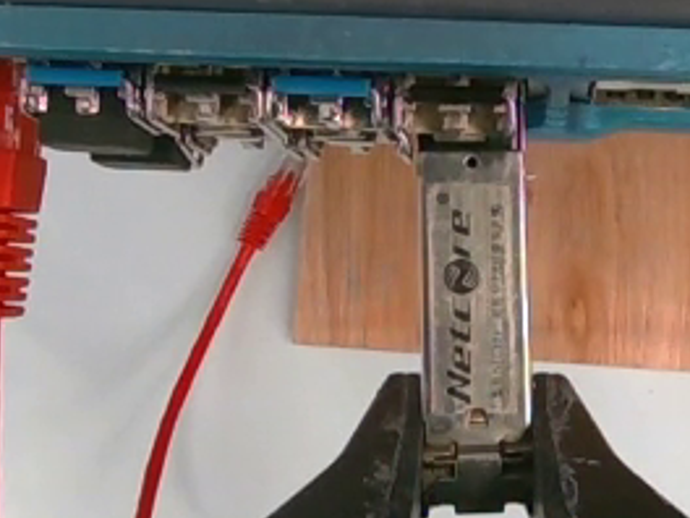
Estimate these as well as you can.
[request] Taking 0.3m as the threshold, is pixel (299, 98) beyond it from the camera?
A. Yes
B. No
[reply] B
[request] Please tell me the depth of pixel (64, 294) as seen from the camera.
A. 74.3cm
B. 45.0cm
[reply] B
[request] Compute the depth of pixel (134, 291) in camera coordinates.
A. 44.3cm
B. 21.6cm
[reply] A
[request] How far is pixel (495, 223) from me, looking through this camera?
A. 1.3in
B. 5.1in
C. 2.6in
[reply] B
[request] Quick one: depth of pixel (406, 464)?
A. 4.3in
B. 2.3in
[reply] A
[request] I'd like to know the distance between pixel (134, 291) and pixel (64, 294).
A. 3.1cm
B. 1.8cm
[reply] A
